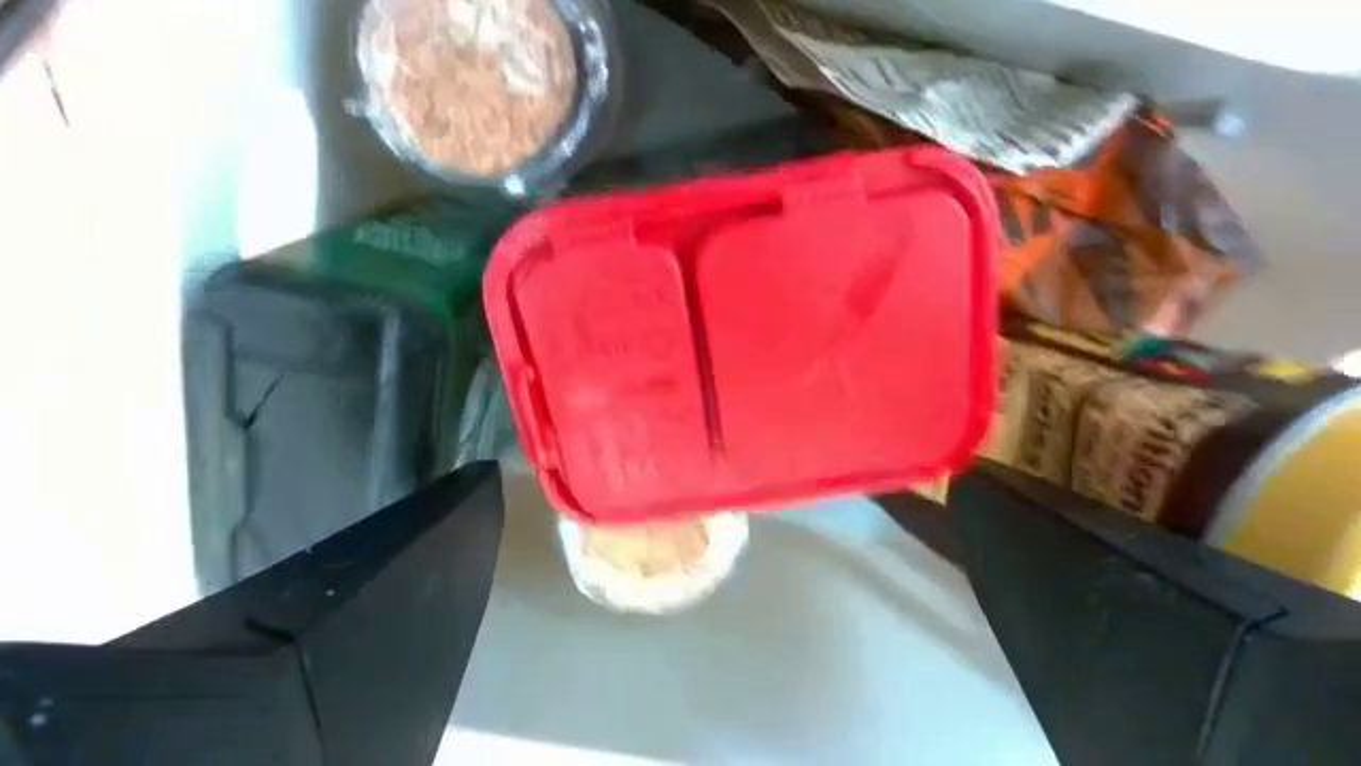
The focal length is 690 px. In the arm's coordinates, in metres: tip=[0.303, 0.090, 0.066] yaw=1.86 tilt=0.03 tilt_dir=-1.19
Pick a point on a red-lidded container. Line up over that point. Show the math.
Red-lidded container: pixel (745, 358)
Where the gripper would land: (742, 494)
Gap right in the image ~ -0.001 m
Gap up in the image ~ 0.026 m
Image right, in the arm's axes = (cos(yaw), sin(yaw)) = (cos(1.86), sin(1.86)) = (-0.285, 0.958)
Image up, in the arm's axes = (-sin(yaw), cos(yaw)) = (-0.958, -0.285)
Move = gap right * image right + gap up * image up = -0.001 * (-0.285, 0.958) + 0.026 * (-0.958, -0.285) = (-0.025, -0.008) m
Target = tip + move = (0.303, 0.090) + (-0.025, -0.008) = (0.278, 0.082) m
Distance to move = sqrt((-0.025)**2 + (-0.008)**2) = 0.026 m
Lined up already (within 0.02 m)? 0.026 >= 0.02, so no
